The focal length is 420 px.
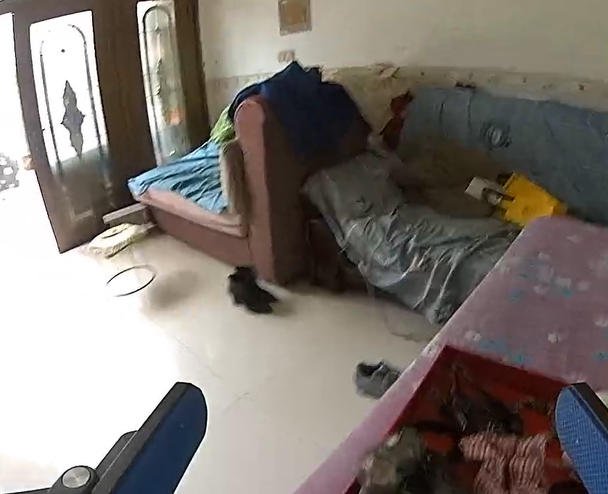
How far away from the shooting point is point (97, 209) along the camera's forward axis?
3.164m

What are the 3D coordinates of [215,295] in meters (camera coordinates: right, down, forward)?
(-0.456, 0.244, 2.119)

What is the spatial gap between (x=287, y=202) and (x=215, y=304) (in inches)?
24.55

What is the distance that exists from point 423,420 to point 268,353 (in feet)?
4.474

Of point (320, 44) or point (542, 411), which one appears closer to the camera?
point (542, 411)

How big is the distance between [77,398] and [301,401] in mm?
990

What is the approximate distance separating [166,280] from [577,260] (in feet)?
7.103

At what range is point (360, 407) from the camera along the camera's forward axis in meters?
1.335

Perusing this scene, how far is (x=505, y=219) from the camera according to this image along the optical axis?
4.994 ft

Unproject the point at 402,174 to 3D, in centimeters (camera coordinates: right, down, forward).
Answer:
(44.5, -33.7, 187.4)

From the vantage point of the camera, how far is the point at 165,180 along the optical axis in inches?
106.80

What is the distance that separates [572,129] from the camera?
1.437 m

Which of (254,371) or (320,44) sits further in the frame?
(320,44)

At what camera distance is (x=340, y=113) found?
1.850m

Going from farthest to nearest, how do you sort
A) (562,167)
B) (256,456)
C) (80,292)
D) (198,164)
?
(198,164), (80,292), (562,167), (256,456)

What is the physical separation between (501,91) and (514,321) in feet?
5.812

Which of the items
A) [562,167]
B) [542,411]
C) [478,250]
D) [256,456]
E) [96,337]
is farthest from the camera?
[96,337]

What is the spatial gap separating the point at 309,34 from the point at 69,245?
240.8cm

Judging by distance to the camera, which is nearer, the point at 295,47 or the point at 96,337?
the point at 96,337

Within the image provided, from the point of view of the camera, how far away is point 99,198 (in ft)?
10.319

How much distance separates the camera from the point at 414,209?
1.700 metres

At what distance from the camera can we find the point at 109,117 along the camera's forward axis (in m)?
3.016

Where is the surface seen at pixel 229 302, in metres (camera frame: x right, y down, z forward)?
(-0.371, 0.268, 2.042)
